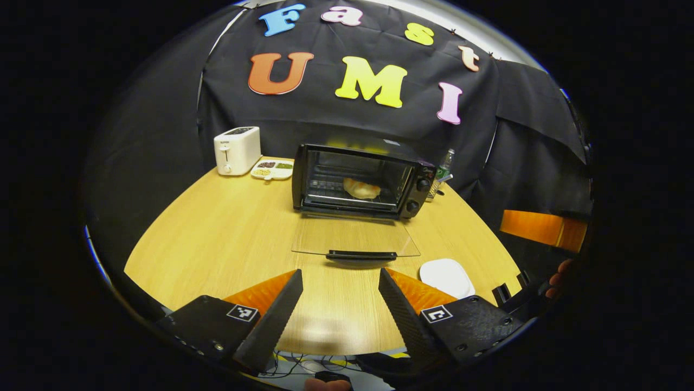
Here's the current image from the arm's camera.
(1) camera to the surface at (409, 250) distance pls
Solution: I'd say 36.6 cm.
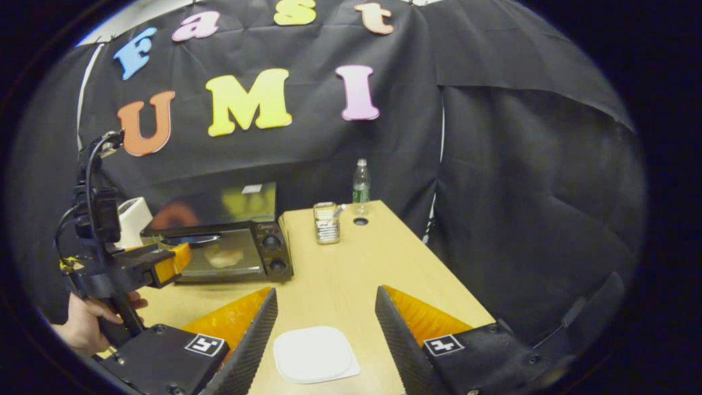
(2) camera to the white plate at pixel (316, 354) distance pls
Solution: I'd say 26.4 cm.
